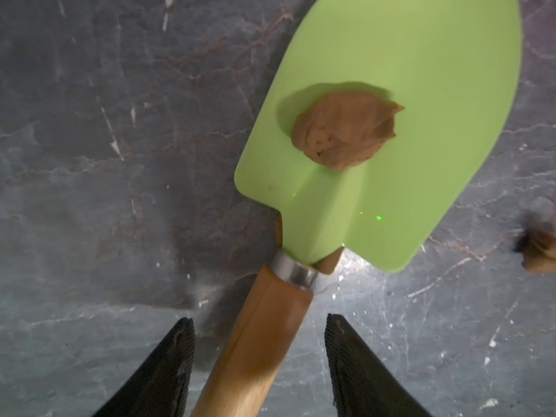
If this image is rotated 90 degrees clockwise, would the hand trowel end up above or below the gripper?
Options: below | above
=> below
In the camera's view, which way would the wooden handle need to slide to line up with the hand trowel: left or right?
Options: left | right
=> right
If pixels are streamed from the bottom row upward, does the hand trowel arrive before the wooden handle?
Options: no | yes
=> no
